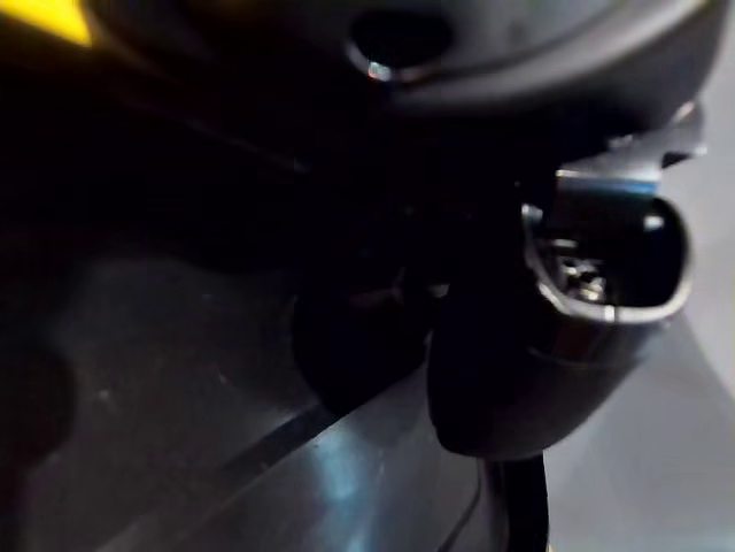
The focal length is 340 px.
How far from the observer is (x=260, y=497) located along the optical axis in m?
0.08

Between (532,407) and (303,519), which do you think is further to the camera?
(303,519)

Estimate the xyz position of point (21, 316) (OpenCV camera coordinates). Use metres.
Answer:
(-0.085, 0.005, 0.080)

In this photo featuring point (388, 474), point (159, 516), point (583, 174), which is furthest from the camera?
point (388, 474)

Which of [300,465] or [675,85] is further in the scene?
[300,465]

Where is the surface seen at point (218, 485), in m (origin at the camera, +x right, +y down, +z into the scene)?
(-0.035, 0.041, 0.074)

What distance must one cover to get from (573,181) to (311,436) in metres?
0.08

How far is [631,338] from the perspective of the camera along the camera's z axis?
5.7 centimetres

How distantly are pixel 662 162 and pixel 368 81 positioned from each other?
56mm

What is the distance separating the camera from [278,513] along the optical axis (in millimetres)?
80

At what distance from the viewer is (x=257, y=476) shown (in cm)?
7.5

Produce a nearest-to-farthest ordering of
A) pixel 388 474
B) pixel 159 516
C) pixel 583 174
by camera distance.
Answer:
pixel 583 174 → pixel 159 516 → pixel 388 474

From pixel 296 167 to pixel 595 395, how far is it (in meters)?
0.07

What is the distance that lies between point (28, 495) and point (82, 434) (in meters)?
0.05

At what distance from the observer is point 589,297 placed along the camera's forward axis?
0.05 meters

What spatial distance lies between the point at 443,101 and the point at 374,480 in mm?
89

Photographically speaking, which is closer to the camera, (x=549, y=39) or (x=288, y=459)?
(x=549, y=39)

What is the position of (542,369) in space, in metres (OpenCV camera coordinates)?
(0.025, 0.012, 0.054)

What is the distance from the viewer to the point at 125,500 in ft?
0.27

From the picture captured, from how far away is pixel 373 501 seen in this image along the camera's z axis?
0.09 m

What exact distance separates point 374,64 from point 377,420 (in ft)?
0.26

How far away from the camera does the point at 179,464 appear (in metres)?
0.10

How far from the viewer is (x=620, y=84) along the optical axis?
2.16 inches
